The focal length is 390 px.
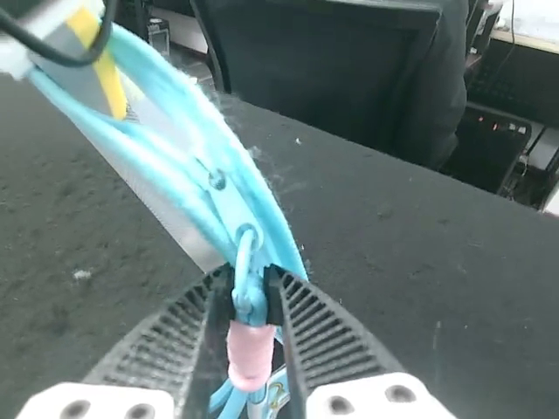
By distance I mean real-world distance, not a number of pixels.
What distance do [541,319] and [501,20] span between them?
48.43 inches

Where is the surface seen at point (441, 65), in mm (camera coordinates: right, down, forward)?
(241, -225, 613)

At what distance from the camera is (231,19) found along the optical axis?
65.4 cm

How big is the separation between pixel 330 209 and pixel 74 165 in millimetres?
252

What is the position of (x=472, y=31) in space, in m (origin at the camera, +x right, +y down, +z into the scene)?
(0.475, -0.453, 1.005)

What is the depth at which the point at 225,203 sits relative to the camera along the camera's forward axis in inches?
5.05

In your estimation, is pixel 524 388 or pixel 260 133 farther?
pixel 260 133

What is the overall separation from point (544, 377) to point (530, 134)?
1.334 m

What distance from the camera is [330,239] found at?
1.135 feet

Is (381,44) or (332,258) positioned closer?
(332,258)

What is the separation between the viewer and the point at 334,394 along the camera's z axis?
75 millimetres

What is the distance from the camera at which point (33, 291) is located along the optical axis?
0.894ft

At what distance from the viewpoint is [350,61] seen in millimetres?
617

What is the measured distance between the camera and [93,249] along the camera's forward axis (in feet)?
1.008

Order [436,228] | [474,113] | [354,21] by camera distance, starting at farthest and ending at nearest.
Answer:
[474,113], [354,21], [436,228]

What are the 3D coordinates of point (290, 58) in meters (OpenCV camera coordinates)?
(0.007, -0.249, 0.651)

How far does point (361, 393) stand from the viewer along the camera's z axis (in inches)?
2.96

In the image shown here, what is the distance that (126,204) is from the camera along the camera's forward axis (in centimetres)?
35.0

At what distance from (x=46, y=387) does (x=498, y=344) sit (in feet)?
0.969

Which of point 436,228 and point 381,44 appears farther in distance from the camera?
point 381,44

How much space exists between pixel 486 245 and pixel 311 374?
1.093ft

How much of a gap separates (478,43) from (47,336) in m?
1.262

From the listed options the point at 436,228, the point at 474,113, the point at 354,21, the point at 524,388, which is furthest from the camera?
the point at 474,113
